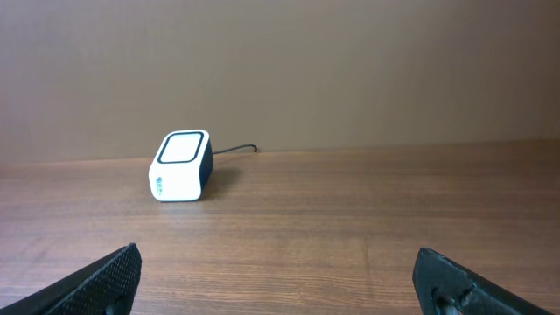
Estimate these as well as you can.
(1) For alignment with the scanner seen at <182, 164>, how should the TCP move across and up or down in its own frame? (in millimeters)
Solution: 160 mm to the left, 137 mm down
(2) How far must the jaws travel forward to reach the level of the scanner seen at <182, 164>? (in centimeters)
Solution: 35.0 cm
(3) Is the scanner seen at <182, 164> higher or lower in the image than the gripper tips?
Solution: higher
